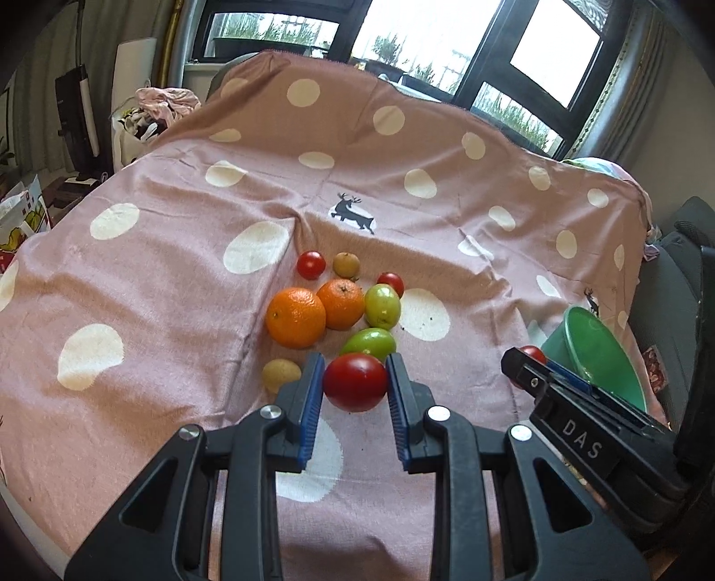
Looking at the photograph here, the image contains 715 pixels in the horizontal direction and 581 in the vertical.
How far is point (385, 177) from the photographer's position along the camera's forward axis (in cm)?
44.7

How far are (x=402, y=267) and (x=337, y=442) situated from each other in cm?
19.6

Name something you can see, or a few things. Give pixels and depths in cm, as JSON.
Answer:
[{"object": "big orange", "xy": [296, 317], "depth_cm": 18.4}, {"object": "dull tan ball-shaped fruit", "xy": [346, 264], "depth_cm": 27.0}, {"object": "cloth", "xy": [179, 268], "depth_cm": 21.0}]

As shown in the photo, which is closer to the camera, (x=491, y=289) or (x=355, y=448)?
(x=355, y=448)

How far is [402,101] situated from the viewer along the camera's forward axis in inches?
18.22

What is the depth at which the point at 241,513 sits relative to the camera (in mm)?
39

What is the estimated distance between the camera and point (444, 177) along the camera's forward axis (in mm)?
485

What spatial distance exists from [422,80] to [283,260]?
3.992 feet

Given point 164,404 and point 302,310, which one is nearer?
point 164,404

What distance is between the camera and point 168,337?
16.9cm

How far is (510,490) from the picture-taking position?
49 millimetres

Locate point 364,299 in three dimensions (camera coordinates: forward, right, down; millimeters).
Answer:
(239, 5, 6)

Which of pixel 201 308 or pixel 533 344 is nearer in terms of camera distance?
pixel 201 308

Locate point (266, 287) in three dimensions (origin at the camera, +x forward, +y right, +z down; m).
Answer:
(0.201, -0.070, -0.004)

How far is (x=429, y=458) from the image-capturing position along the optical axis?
0.064m

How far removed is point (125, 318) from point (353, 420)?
19.7 centimetres

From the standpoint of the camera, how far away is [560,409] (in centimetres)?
7.2

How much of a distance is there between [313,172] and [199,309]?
12.41 inches
